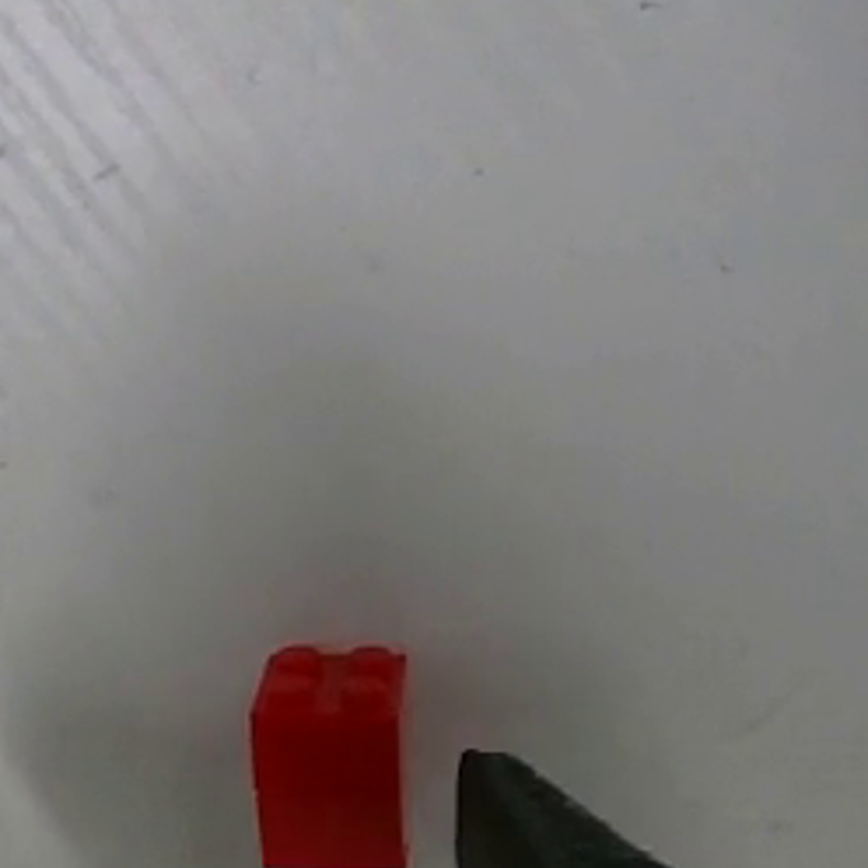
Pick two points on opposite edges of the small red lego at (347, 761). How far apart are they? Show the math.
True size ≈ 1.6 cm
Endpoints: (253, 761), (400, 761)
Size in pixels = 400 − 253 = 147 px
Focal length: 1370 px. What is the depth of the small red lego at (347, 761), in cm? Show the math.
Depth = focal length × true size ÷ size in pixels = 1370 × 1.6 ÷ 147 = 14.9 cm
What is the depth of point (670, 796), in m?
0.157
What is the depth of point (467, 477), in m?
0.146
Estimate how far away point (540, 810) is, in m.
0.122
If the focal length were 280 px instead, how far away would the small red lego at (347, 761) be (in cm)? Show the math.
Depth = focal length × true size ÷ size in pixels = 280 × 1.6 ÷ 147 = 3.0 cm
